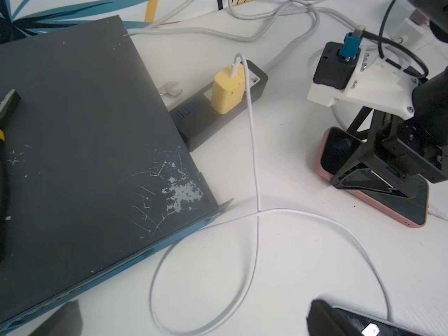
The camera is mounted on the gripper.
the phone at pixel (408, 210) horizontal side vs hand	Right
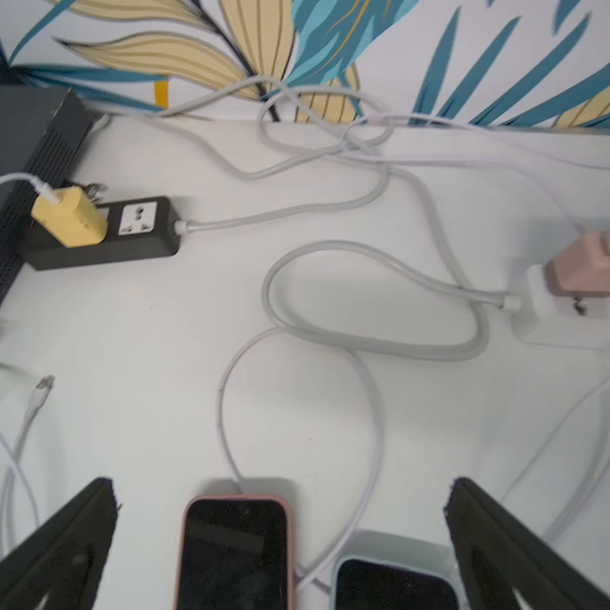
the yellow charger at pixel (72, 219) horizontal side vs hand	Left
